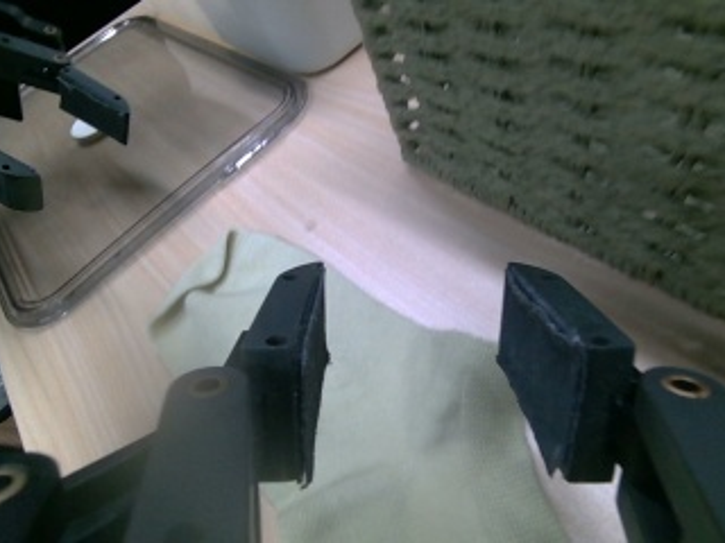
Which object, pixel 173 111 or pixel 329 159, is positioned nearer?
pixel 329 159

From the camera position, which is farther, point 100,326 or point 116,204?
point 116,204

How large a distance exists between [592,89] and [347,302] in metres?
0.111

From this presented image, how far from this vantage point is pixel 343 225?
21.7 cm

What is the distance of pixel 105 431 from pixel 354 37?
244 millimetres

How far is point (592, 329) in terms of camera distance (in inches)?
2.94

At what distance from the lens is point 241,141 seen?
0.276 metres

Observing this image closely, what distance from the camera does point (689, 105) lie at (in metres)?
0.106

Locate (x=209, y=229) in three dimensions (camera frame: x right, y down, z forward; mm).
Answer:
(-76, -21, 247)

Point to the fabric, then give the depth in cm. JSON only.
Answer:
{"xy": [413, 351], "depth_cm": 17.1}

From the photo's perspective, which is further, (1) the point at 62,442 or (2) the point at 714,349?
(1) the point at 62,442

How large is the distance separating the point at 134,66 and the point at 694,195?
40.5 centimetres

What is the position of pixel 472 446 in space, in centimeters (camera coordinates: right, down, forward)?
(3.3, 5.3, 14.6)

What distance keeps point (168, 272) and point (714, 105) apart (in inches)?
8.63

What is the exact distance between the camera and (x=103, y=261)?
0.828 feet

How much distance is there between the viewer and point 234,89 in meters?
0.317

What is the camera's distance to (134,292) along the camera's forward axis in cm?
23.8

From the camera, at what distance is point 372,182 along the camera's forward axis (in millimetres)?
227
